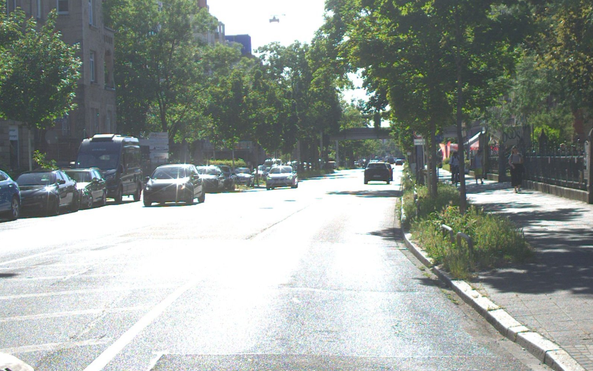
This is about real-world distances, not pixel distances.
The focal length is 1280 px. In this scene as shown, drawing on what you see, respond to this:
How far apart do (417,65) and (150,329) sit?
25.2 metres

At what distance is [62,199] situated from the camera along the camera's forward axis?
40137mm

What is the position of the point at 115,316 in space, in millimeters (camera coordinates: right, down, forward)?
(-1764, 1270, 12531)

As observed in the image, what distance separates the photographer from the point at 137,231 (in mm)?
28299

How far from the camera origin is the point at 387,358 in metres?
10.4

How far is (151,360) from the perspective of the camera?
33.2 feet

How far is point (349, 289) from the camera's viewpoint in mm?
15639

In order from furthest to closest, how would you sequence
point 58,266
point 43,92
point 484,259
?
point 43,92 > point 58,266 > point 484,259

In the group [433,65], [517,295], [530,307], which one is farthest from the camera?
[433,65]

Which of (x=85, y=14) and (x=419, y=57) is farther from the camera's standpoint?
(x=85, y=14)

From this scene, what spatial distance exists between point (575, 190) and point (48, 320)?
29151 mm

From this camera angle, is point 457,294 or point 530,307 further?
point 457,294

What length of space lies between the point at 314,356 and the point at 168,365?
1204 millimetres

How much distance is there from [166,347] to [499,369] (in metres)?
2.86

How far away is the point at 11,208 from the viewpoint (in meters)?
36.6

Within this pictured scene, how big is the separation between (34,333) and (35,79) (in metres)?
37.4

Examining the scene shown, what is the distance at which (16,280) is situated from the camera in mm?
16226

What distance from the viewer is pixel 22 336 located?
1117cm

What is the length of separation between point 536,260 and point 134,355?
8.34 meters

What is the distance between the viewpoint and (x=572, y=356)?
32.3 ft

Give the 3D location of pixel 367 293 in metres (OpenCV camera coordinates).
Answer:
(0.83, 1.27, 15.13)

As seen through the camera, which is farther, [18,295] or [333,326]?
[18,295]

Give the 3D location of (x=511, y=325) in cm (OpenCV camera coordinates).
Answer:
(203, 131, 1206)
